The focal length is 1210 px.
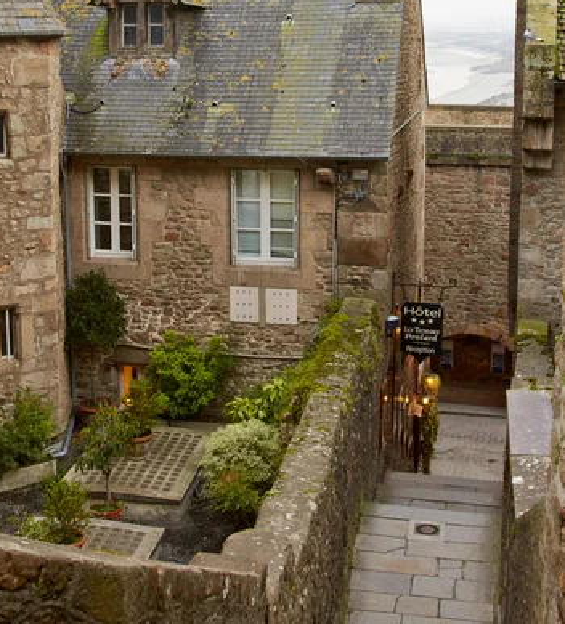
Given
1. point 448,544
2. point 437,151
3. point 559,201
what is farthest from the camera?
point 437,151

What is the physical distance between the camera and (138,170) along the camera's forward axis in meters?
16.4

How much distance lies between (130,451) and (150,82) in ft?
16.6

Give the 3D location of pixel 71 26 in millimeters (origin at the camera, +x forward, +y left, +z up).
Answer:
(17388, 2984, 4033)

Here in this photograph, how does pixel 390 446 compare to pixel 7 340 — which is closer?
pixel 7 340

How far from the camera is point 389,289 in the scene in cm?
1694

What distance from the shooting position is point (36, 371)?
50.9 ft

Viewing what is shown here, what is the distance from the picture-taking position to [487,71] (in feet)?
173

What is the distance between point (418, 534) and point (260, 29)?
731 centimetres

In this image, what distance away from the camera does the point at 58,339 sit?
15.8 meters

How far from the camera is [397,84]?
16.6 meters

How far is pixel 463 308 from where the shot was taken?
2679cm

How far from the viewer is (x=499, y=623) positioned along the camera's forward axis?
439 inches

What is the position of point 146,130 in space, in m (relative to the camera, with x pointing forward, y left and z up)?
(16.16, 1.79, 2.39)

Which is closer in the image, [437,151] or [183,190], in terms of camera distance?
[183,190]

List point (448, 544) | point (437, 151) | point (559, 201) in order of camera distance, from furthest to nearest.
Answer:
point (437, 151), point (559, 201), point (448, 544)

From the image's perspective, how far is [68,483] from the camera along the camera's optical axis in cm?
1377

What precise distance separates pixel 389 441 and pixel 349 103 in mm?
5549

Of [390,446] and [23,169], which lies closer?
[23,169]

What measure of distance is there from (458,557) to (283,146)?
18.8 feet

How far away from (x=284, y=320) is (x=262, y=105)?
287 cm

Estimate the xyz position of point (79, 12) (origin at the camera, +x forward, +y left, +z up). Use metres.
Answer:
(17.48, 2.88, 4.26)

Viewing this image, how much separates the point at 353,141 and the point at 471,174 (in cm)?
1148
